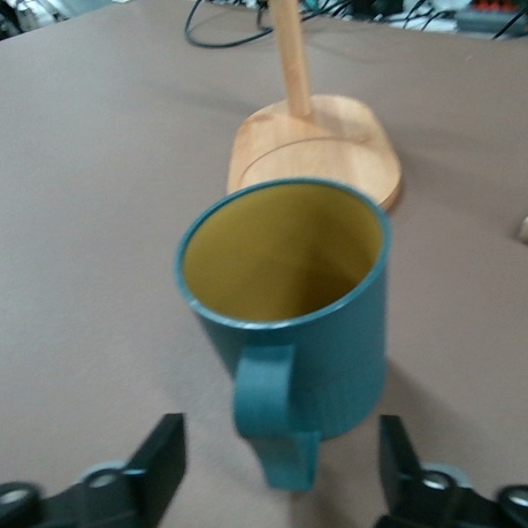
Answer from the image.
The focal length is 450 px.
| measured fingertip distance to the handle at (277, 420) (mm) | 32 |
